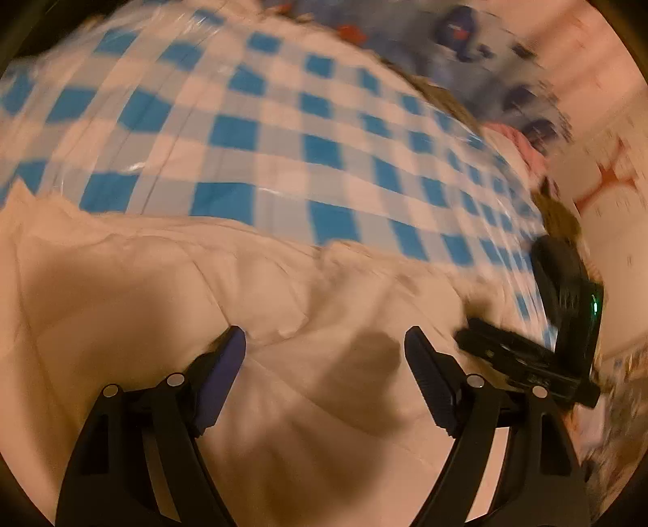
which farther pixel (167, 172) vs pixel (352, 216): pixel (352, 216)
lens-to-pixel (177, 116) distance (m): 0.21
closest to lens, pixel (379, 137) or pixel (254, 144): pixel (254, 144)
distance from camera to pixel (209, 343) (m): 0.12
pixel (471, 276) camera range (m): 0.34
